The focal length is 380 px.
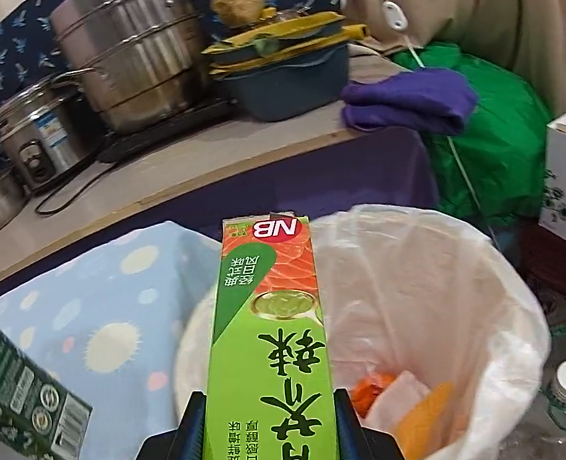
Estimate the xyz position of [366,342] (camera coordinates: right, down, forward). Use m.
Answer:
(0.092, 0.121, 0.398)

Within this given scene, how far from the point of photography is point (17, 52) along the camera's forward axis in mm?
823

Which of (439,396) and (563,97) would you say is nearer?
(439,396)

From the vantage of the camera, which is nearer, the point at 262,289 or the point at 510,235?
the point at 262,289

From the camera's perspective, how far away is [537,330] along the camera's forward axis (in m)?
0.178

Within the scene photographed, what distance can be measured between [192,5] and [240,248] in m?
0.672

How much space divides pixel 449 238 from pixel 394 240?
5.2 cm

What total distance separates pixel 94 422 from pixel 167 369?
0.082 meters

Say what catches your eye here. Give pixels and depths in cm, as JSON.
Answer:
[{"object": "green box", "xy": [268, 413], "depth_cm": 9.9}]

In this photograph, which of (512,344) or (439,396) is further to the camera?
(439,396)

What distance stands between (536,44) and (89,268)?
1.081m

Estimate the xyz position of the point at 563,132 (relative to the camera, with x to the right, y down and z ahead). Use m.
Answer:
(0.465, -0.193, 0.505)

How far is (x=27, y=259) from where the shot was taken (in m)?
0.532

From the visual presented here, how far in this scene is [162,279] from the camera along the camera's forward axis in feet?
1.314

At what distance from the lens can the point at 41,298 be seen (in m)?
0.446

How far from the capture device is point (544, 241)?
2.041 feet

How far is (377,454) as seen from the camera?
0.256 ft

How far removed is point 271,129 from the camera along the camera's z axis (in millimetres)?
569
